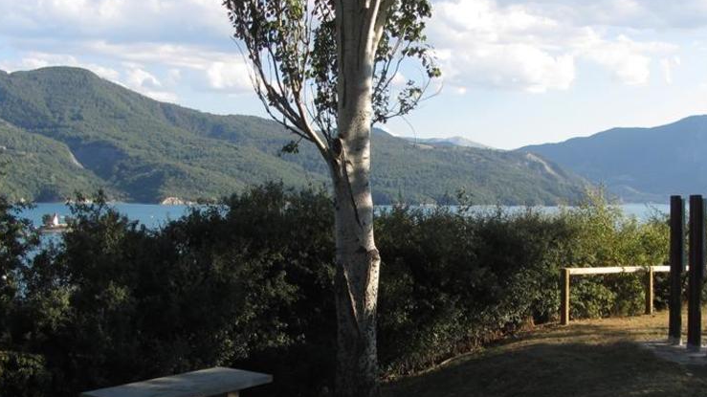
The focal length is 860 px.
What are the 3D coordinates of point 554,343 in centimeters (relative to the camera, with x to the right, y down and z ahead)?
(290, 210, 1215)

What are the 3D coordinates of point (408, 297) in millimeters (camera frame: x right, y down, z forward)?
(757, 1352, 11574)

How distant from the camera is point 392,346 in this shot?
461 inches

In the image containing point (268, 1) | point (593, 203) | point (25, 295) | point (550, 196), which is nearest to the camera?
point (25, 295)

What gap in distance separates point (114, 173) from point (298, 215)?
38.8m

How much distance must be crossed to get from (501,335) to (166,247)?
20.5ft

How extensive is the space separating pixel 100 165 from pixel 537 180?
101 ft

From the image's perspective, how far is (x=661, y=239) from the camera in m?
16.9

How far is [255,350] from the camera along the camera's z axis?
1031 cm

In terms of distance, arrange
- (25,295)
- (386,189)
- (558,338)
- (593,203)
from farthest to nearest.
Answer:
(386,189) > (593,203) > (558,338) > (25,295)

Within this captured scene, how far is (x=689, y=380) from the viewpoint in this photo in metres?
9.09

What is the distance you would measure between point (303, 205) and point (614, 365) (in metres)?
4.44

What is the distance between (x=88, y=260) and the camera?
30.2 ft

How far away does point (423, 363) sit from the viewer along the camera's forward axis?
1225 cm

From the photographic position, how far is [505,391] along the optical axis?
32.4ft

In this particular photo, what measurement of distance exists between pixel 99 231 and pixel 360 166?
297 centimetres

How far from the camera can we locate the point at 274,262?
1068 cm

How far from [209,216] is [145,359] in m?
2.15

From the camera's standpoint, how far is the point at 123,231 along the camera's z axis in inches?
381

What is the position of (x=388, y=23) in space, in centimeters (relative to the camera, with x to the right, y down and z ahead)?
(48, -232, 1151)

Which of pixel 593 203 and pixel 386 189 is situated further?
pixel 386 189
